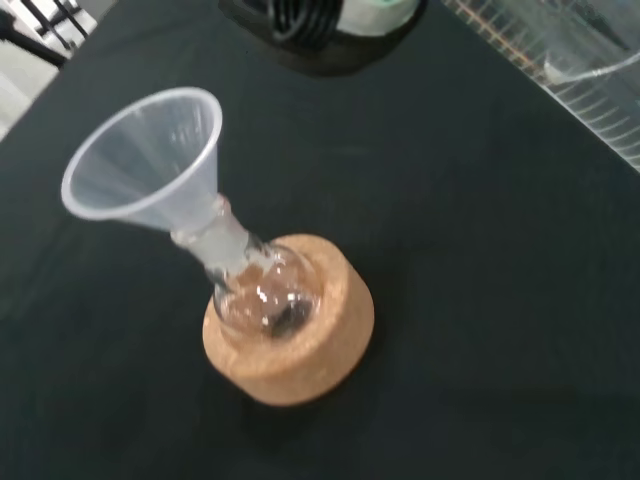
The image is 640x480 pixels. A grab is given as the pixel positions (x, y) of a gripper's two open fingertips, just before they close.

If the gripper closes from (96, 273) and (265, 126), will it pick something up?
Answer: Yes

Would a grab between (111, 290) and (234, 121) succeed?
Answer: Yes

